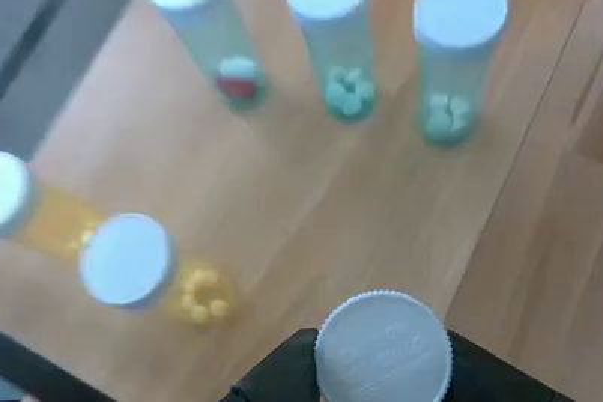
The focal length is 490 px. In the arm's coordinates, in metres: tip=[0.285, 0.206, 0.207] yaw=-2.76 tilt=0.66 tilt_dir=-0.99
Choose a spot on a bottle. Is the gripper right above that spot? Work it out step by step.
Bottle: at (381, 363)
Spot straight below the gripper: (385, 354)
Offset right in the image ≈ 0.000 m
Offset up in the image ≈ -0.004 m
Image right, in the arm's axes = (cos(yaw), sin(yaw)) = (cos(-2.76), sin(-2.76)) = (-0.928, -0.372)
Image up, in the arm's axes = (-sin(yaw), cos(yaw)) = (0.372, -0.928)
Move = offset right × image right + offset up × image up = 0.000 × (-0.928, -0.372) + (-0.004) × (0.372, -0.928) = (-0.001, 0.004) m
Goal = tip + move = (0.285, 0.206) + (-0.001, 0.004) = (0.284, 0.210) m
Distance to move = √((-0.001)² + 0.004²) = 0.004 m
Lined up (within 0.02 m)? 0.004 < 0.02, so yes
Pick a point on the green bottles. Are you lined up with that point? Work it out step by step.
Green bottles: at (459, 30)
Spot straight below the gripper: (385, 354)
Offset right in the image ≈ 0.024 m
Offset up in the image ≈ 0.092 m
Image right, in the arm's axes = (cos(yaw), sin(yaw)) = (cos(-2.76), sin(-2.76)) = (-0.928, -0.372)
Image up, in the arm's axes = (-sin(yaw), cos(yaw)) = (0.372, -0.928)
Move = offset right × image right + offset up × image up = 0.024 × (-0.928, -0.372) + 0.092 × (0.372, -0.928) = (0.012, -0.094) m
Goal = tip + move = (0.285, 0.206) + (0.012, -0.094) = (0.297, 0.112) m
Distance to move = √(0.012² + (-0.094)²) = 0.095 m
Lined up (within 0.02 m)? 0.095 ≥ 0.02, so no
